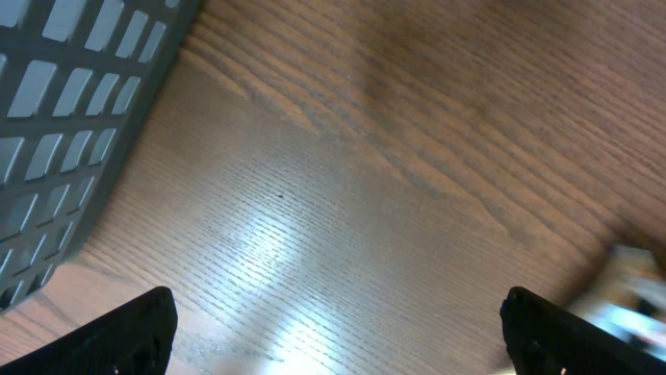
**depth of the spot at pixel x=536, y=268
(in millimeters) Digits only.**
259

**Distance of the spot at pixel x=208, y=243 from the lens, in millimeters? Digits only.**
273

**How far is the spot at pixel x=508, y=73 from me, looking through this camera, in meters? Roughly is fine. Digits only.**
0.24

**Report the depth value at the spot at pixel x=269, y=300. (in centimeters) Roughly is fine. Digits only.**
28

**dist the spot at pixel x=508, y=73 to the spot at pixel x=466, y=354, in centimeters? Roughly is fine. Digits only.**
22

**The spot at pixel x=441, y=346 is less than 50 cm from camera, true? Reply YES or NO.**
YES

